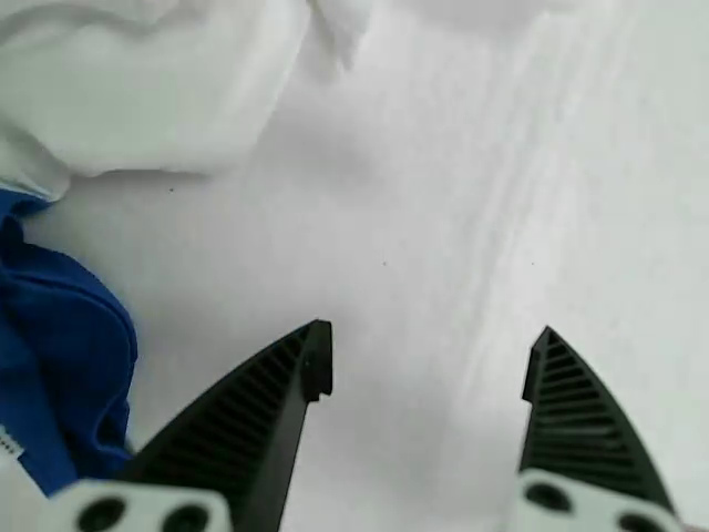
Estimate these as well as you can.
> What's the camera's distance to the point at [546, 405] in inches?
4 inches
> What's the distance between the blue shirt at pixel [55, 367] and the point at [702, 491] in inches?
10 inches
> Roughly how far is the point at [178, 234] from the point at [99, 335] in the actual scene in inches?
2 inches
